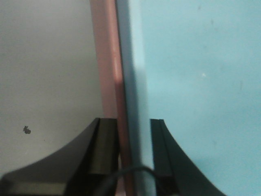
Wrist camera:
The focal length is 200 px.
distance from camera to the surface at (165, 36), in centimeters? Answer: About 19.6 centimeters
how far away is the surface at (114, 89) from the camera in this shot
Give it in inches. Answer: About 4.2 inches
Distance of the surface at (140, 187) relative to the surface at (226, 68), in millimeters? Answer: About 159 millimeters
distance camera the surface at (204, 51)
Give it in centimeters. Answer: About 19.9 centimeters
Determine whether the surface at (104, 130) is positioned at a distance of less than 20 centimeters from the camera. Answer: Yes
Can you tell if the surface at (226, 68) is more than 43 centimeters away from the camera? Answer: No
